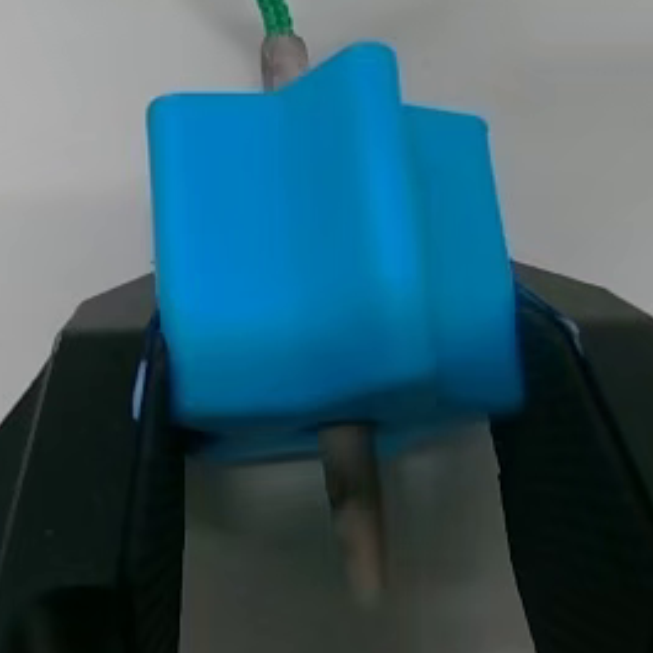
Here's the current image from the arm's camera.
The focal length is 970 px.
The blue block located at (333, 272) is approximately 2.9 centimeters in width.
